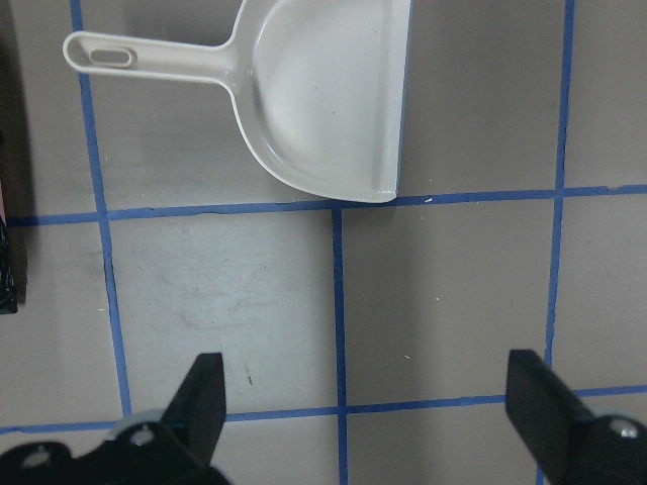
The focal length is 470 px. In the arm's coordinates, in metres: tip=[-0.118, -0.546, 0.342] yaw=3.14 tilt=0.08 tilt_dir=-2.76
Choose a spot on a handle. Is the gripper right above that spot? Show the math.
Handle: pixel (93, 53)
Spot straight below the gripper: (325, 221)
Gap right in the image ~ -0.184 m
Gap up in the image ~ 0.152 m
Image right, in the arm's axes = (cos(yaw), sin(yaw)) = (cos(3.14), sin(3.14)) = (-1.000, 0.002)
Image up, in the arm's axes = (-sin(yaw), cos(yaw)) = (-0.002, -1.000)
Move = gap right * image right + gap up * image up = -0.184 * (-1.000, 0.002) + 0.152 * (-0.002, -1.000) = (0.184, -0.152) m
New position = tip + move = (-0.118, -0.546) + (0.184, -0.152) = (0.066, -0.698) m
Length of the move = sqrt(0.184**2 + (-0.152)**2) = 0.239 m
Lined up (within 0.02 m)? 0.239 >= 0.02, so no
